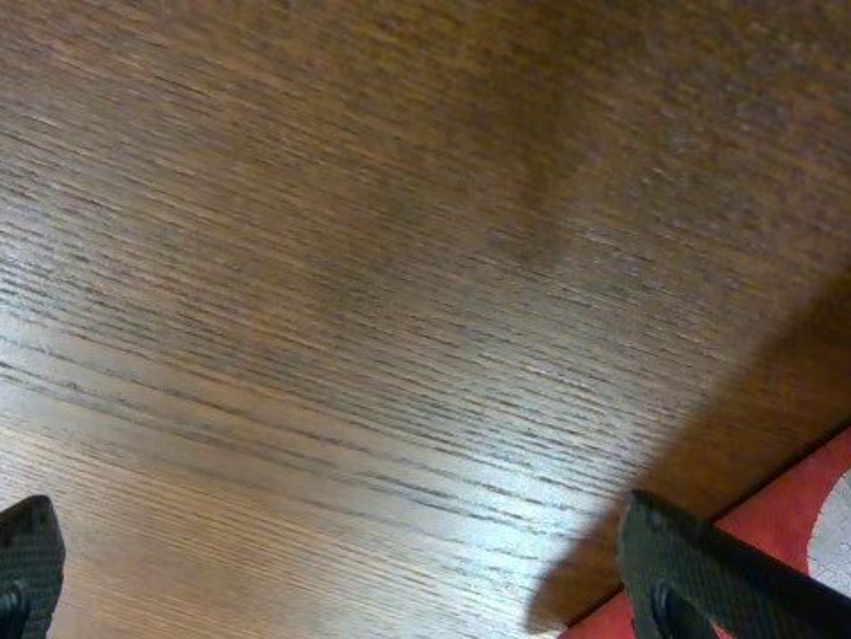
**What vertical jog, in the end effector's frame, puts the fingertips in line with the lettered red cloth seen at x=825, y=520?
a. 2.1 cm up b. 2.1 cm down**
b

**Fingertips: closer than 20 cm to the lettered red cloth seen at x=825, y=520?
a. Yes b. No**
a

